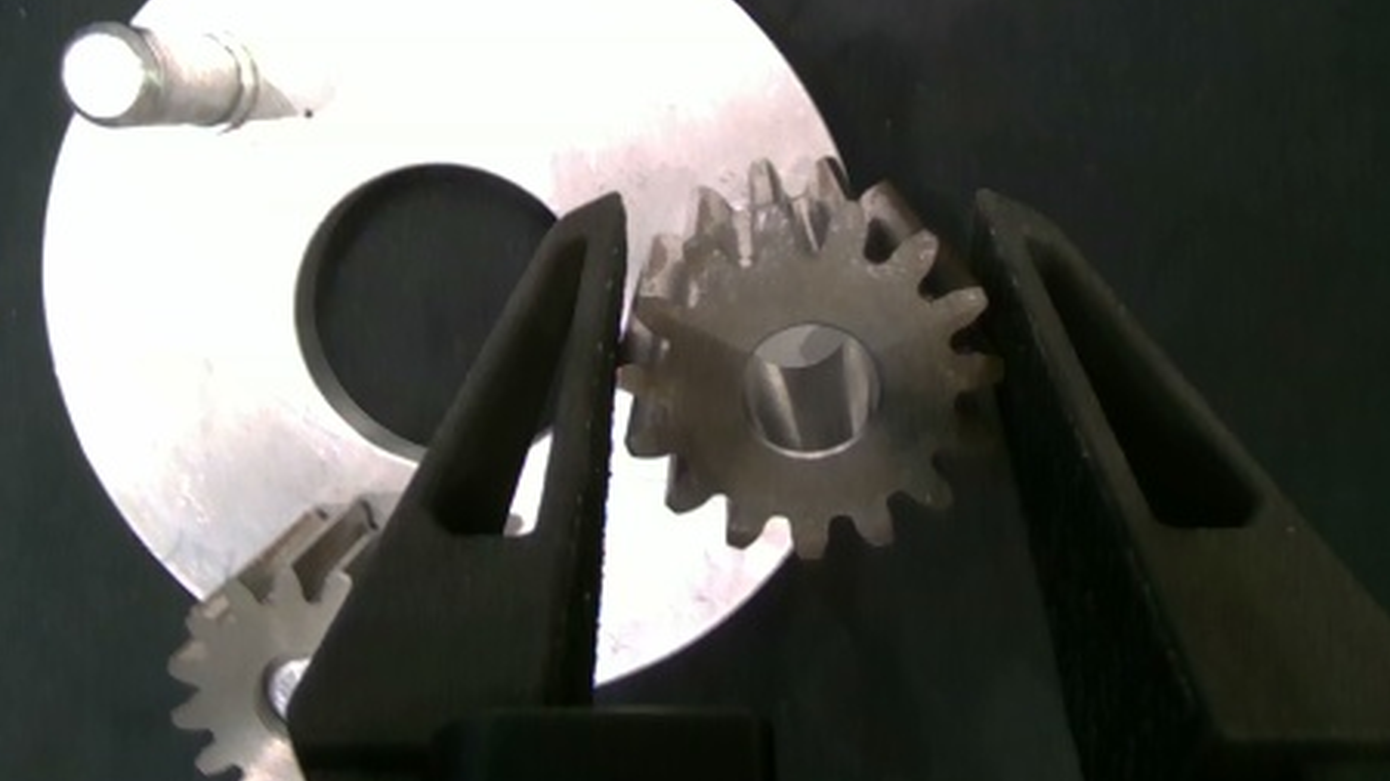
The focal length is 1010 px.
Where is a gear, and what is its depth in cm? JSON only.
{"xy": [773, 393], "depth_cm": 10.8}
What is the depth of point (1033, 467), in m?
0.096
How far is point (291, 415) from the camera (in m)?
0.170
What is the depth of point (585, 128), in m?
0.160
